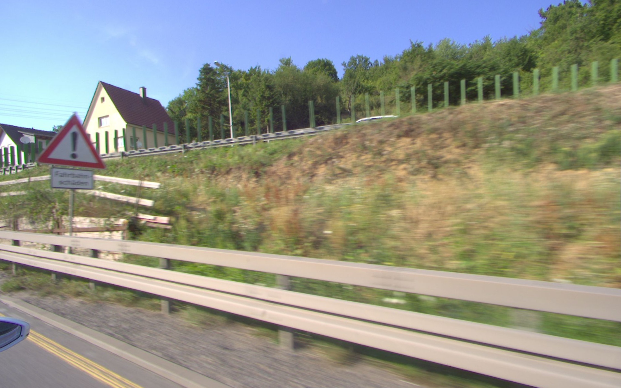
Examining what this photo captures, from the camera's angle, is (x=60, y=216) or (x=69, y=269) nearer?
(x=69, y=269)

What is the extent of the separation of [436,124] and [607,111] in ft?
14.6

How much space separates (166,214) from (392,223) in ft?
21.2

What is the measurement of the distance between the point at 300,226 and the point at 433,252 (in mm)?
2705

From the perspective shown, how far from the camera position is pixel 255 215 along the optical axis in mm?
7703

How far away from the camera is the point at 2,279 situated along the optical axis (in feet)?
21.6

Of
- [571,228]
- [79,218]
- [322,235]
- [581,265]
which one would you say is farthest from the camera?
[79,218]

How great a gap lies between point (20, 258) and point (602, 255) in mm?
9756

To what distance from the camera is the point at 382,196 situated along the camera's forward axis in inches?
245

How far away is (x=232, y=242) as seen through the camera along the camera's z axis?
733cm

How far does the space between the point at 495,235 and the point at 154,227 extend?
26.0ft

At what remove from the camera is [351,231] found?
226 inches

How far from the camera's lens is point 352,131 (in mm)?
11887

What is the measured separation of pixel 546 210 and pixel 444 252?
1.62m

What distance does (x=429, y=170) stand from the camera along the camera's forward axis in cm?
939

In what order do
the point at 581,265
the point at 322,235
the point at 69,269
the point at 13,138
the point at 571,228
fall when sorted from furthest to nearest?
the point at 13,138, the point at 322,235, the point at 69,269, the point at 571,228, the point at 581,265

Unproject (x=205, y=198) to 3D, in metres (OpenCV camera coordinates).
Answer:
(-3.18, -0.05, 9.56)

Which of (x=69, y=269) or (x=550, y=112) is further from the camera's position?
(x=550, y=112)

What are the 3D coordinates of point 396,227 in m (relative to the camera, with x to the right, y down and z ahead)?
(1.51, 0.47, 5.59)

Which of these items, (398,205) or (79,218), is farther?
(79,218)

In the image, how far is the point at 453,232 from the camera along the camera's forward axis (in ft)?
18.0

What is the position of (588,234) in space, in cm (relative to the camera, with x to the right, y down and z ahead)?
(402, 48, 460)

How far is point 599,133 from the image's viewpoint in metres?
8.24
